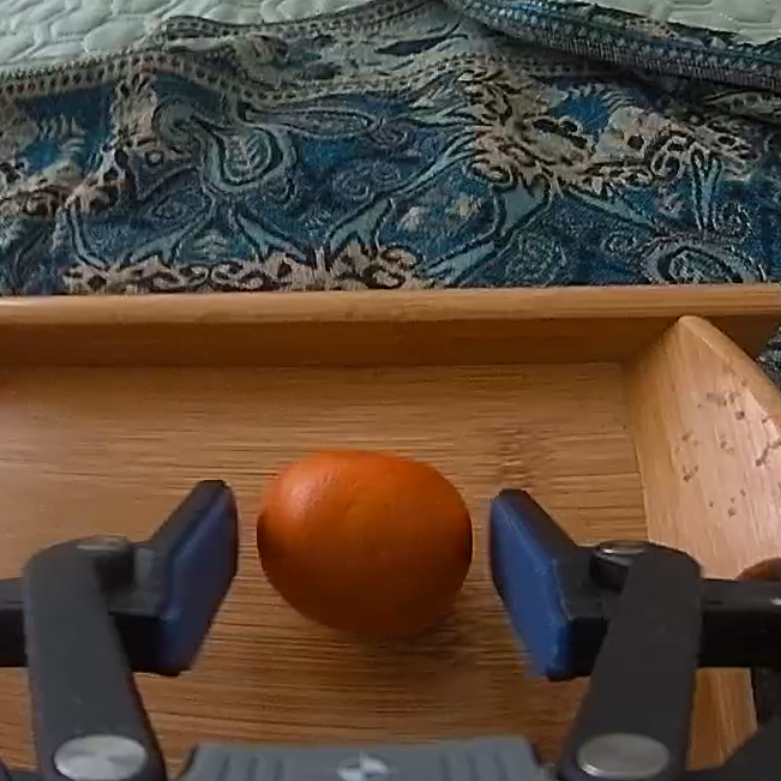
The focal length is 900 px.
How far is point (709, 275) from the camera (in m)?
0.257
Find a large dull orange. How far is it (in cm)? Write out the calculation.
Pixel: (360, 536)
Endpoints: (259, 521), (468, 563)
Size in pixels = √((468 − 259)² + (563 − 521)²) = 213 px
Physical size ≈ 3.5 cm
Depth = focal length × physical size / size in pixels = 900 × 3.5 / 213 = 14.8 cm
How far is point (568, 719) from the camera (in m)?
0.153
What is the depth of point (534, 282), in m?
0.263
